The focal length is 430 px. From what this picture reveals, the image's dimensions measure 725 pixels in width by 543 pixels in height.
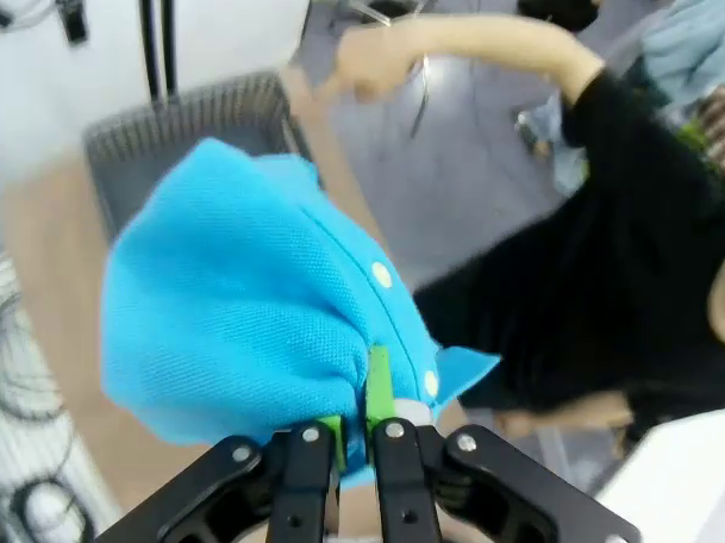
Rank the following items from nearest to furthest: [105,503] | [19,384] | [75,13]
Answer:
[75,13] → [105,503] → [19,384]

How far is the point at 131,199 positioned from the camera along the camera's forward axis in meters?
0.613

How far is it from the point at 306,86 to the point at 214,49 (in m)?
0.558

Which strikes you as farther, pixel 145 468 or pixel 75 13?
pixel 145 468

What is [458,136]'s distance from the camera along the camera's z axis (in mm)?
1982

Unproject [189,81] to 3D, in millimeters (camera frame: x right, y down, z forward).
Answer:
(-515, -567, 1137)

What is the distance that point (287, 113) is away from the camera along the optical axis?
24.67 inches

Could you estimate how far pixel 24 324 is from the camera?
61.9cm

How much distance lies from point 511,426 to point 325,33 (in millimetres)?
1830

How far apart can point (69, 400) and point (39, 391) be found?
0.592ft

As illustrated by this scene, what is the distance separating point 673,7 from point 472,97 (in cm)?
116.9

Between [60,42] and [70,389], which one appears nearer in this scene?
[70,389]

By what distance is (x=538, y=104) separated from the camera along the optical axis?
226.0 cm

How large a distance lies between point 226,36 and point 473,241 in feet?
4.273

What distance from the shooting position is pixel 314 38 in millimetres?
1814

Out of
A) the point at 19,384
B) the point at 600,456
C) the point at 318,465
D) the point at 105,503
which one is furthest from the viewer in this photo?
the point at 600,456

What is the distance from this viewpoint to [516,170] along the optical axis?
6.752 feet

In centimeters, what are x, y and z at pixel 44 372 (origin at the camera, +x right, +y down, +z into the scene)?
(-58.3, 17.9, 62.6)

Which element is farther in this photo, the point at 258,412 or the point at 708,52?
the point at 708,52

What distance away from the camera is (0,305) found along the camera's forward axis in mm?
603

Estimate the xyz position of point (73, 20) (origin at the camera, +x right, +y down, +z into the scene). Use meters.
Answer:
(-0.281, -0.244, 0.300)

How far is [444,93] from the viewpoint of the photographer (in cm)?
201.8

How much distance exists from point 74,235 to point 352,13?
179.3cm
